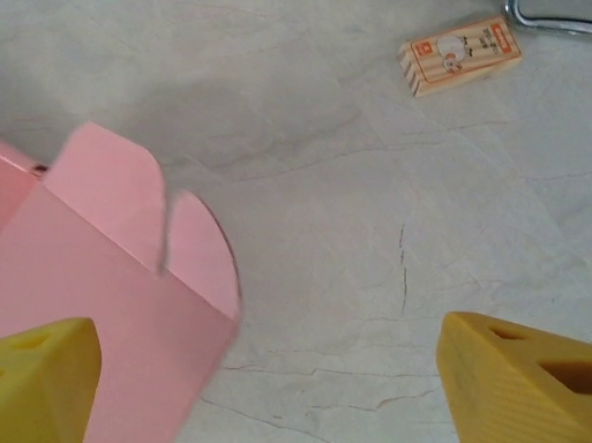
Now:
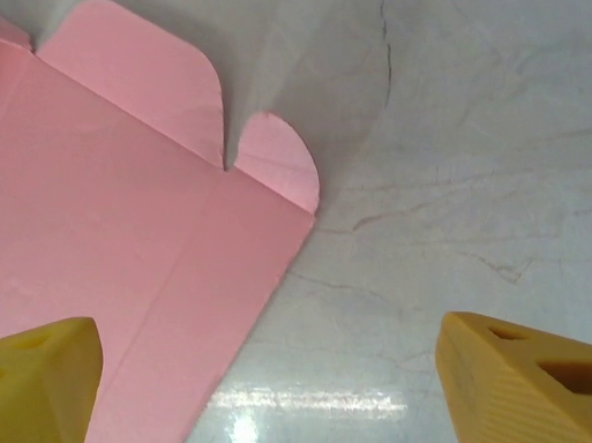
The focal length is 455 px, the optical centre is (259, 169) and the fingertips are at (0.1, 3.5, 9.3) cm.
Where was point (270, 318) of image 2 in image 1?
out of view
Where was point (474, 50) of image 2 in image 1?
[463, 279]
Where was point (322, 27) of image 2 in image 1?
[358, 248]
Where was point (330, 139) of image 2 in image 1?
[362, 333]
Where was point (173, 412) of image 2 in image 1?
out of view
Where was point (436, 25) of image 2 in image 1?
[437, 258]
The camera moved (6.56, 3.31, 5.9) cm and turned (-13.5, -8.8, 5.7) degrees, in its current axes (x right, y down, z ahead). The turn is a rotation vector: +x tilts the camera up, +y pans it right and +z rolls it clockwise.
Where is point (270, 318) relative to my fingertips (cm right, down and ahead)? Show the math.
In image 1: out of view, so can't triangulate
Depth ≈ 17.6 cm
Right of the camera = (x - centre x) * depth / focal length = (270 - 259) * 17.6 / 455 = 0.4 cm
Down from the camera = (y - centre y) * depth / focal length = (318 - 169) * 17.6 / 455 = 5.8 cm
From the fingertips = (right, down, depth) - fingertips = (0.4, 5.8, 17.6) - (0.1, 3.5, 9.3) = (0.3, 2.3, 8.3) cm
Between the fingers? no
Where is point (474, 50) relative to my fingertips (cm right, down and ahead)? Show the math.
In image 1: (463, 279)
Lens distortion: small
Corrected for the turn = (463, 279) rotated by (13.5, 8.8, -5.7) degrees = (553, 149)
Parallax in y = 149 - 50 = 99 px
Pixels from centre = 149 - 169 = -20 px
Depth = (focal length * move down - pixels from centre * move ahead) / parallax = (455 * 3.31 - (-20) * 5.9) / 99 = (1506.05 - (-118)) / 99 = 1624.05 / 99 = 16.4 cm
Right of the camera = (x - centre x) * depth / focal length = (474 - 259) * 16.4 / 455 = 7.7 cm
Down from the camera = (y - centre y) * depth / focal length = (50 - 169) * 16.4 / 455 = -4.3 cm
From the fingertips = (right, down, depth) - fingertips = (7.7, -4.3, 16.4) - (0.1, 3.5, 9.3) = (7.6, -7.8, 7.1) cm
Between the fingers? no
